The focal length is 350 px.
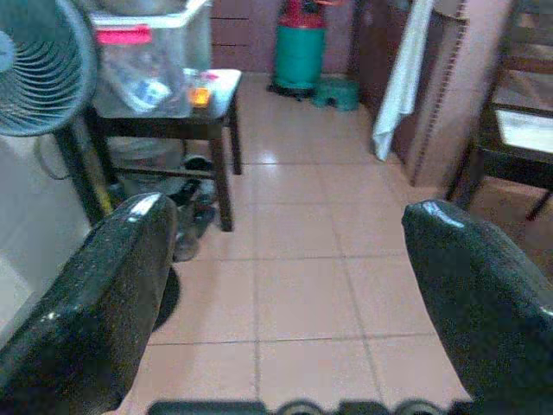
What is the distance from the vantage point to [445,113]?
1200 millimetres

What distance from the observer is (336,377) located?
0.817 m

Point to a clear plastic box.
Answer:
[147, 60]

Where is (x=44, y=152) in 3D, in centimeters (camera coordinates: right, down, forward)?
(-59.7, -13.1, 89.4)

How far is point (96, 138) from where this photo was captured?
932mm

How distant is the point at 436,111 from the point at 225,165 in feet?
2.464

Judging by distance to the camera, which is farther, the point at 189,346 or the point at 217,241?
the point at 217,241

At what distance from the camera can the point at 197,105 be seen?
0.948 metres

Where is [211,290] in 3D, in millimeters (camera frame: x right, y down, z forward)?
(-186, 244, 985)

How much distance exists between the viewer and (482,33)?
1043 millimetres

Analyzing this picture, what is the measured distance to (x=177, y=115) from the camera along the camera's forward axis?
0.894 metres

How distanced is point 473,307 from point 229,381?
33.28 inches

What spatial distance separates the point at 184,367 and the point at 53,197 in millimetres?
560

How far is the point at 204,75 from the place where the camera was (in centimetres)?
106.6

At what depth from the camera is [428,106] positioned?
1242 millimetres

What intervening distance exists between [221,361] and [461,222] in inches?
34.08

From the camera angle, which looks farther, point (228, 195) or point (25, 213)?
point (228, 195)

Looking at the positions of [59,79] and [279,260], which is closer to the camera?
[59,79]
